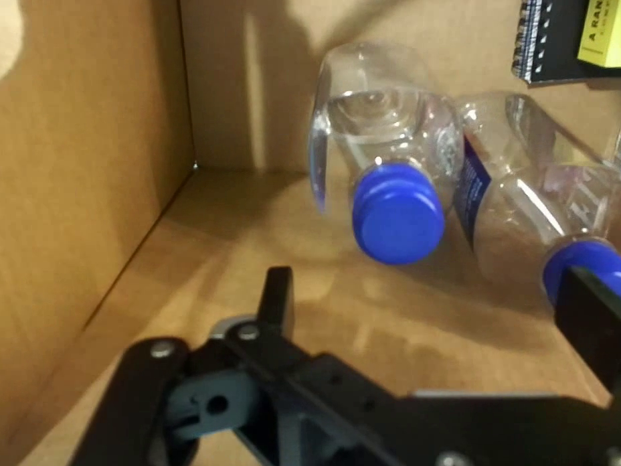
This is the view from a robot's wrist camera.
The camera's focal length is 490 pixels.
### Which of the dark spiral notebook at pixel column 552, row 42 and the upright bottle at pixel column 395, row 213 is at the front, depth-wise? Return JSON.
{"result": "upright bottle"}

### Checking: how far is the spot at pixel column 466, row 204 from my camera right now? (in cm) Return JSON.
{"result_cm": 22.9}

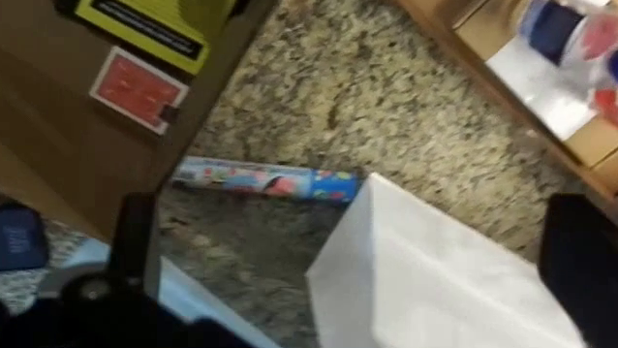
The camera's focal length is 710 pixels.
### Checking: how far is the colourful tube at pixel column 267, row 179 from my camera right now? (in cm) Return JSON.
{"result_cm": 79.9}

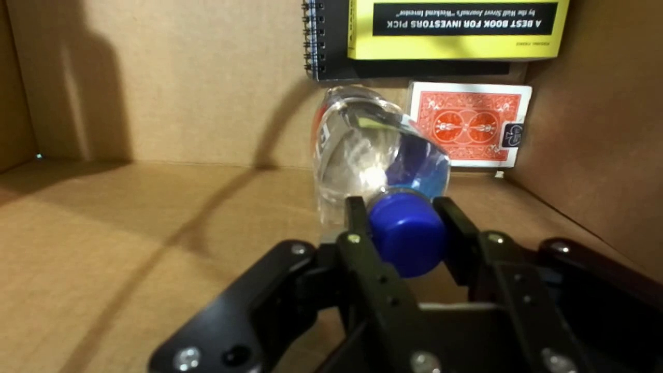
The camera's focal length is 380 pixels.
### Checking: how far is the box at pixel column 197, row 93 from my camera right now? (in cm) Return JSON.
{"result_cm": 27.7}

